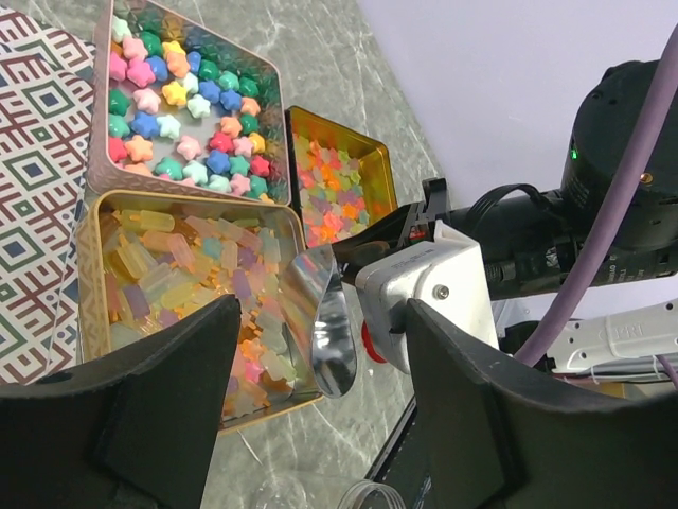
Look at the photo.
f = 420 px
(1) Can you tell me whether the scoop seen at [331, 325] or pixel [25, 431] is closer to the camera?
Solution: Pixel [25, 431] is closest.
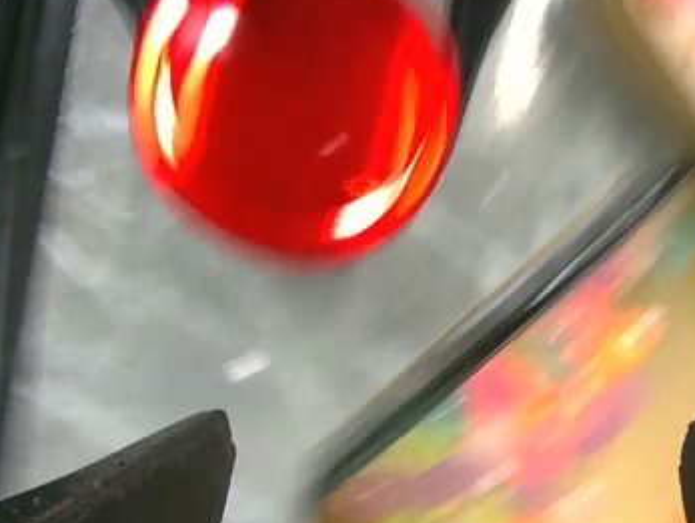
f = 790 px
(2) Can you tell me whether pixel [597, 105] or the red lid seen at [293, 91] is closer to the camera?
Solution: The red lid seen at [293, 91] is closest.
